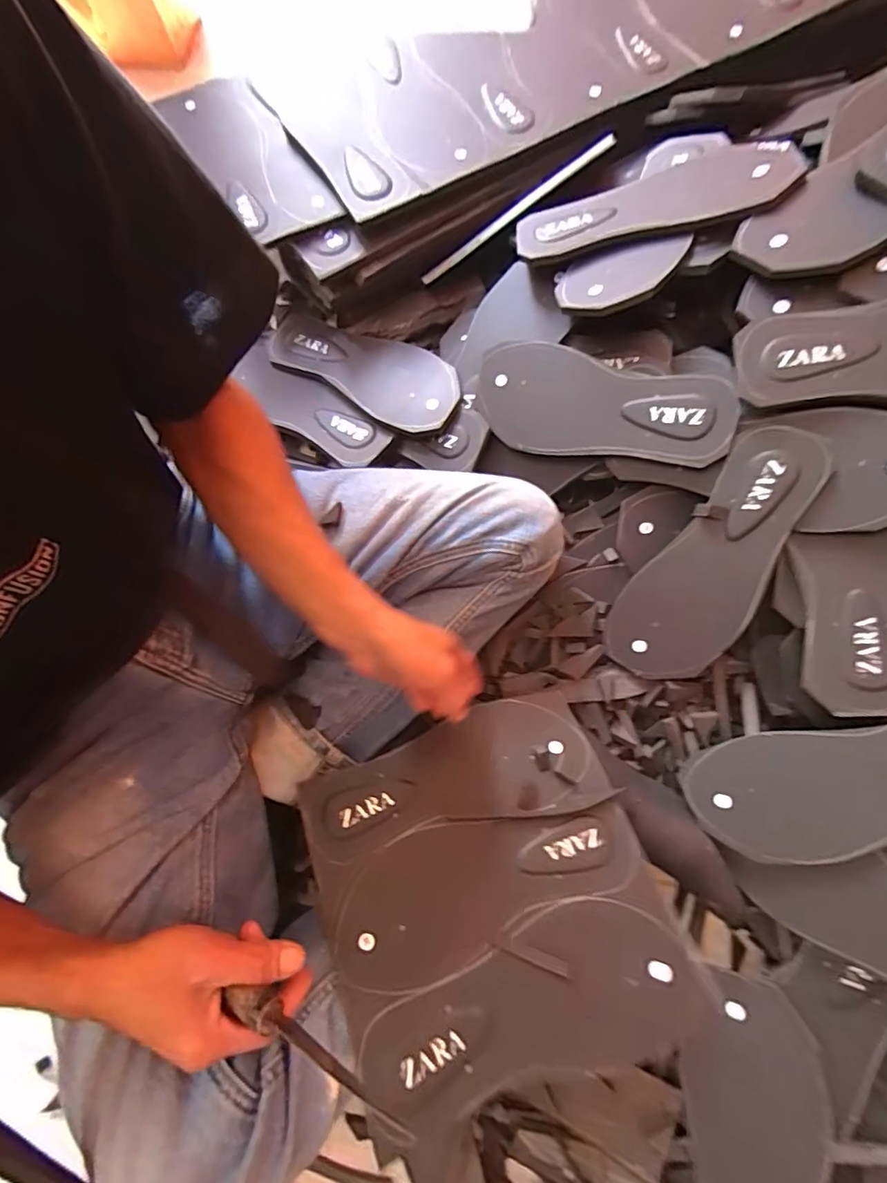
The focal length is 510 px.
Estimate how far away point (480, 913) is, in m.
0.41
